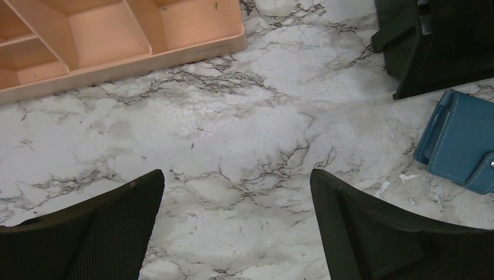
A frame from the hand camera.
Would a 0.04 meters advance of the TCP along its approach vector fall short of the wallet at pixel (455, 148)?
A: Yes
B: No
-> A: Yes
Lateral offset, tool tip to the wallet at pixel (455, 148)?
A: left by 0.19 meters
B: right by 0.19 meters
-> B: right by 0.19 meters
